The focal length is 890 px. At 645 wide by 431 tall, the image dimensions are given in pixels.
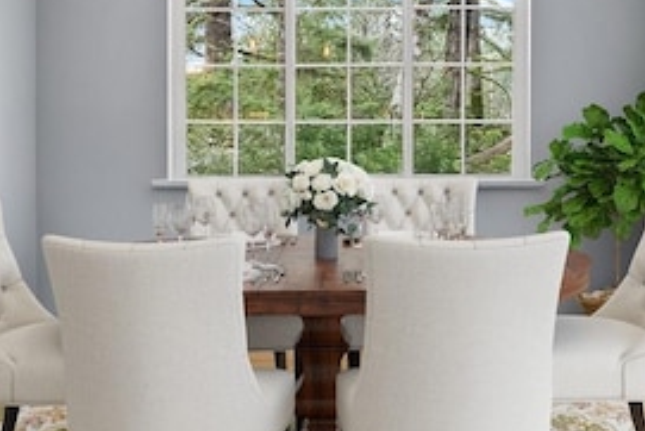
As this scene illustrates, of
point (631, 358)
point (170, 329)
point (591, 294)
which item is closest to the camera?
point (170, 329)

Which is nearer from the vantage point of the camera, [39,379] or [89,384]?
[89,384]

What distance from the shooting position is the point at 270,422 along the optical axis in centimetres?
231

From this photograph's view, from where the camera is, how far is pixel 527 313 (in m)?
2.08

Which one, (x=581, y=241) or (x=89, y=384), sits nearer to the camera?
(x=89, y=384)

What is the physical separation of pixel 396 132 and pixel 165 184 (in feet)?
4.13

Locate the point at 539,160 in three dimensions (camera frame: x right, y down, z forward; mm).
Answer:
(1146, -293, 4674)

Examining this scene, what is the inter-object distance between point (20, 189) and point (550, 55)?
2.83 meters

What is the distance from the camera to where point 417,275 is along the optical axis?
202 cm

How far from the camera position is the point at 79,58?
4.72 meters

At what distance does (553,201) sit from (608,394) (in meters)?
1.73

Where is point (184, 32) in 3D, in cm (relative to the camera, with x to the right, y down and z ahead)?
(-74, -99, 475)

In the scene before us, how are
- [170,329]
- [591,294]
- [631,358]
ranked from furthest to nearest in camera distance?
[591,294] → [631,358] → [170,329]

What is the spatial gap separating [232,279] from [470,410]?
0.63 m

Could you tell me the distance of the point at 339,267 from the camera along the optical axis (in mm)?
2849

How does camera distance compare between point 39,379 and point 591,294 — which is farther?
point 591,294

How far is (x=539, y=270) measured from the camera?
205 cm

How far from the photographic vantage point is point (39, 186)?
482 centimetres

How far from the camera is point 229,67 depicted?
188 inches

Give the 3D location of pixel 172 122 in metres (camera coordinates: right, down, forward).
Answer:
(-0.80, -0.50, 4.77)

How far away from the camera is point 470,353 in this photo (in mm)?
2069

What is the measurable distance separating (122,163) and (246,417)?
2.81m

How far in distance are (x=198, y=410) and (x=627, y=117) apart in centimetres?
285
